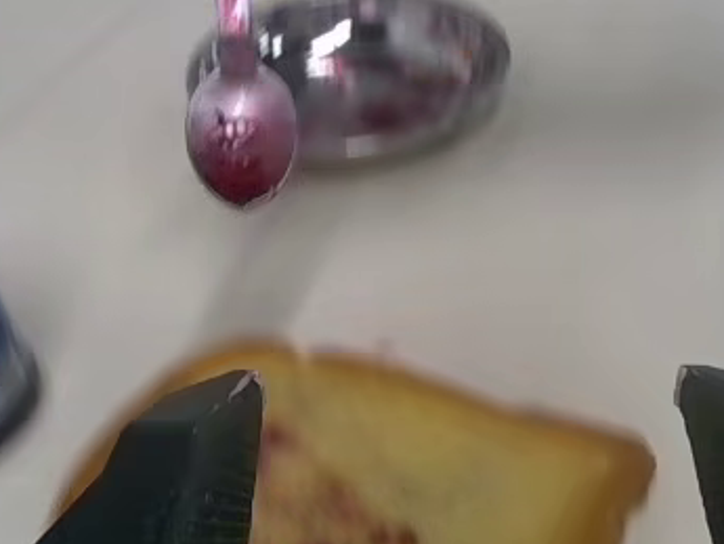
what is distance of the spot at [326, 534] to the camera Around 7.7 in.
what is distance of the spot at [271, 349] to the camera Around 9.6 in.
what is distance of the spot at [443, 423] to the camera Around 8.6 in.
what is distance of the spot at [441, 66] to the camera Around 14.9 in.
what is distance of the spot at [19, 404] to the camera Around 9.9 in.
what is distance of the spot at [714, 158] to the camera Around 12.7 in.
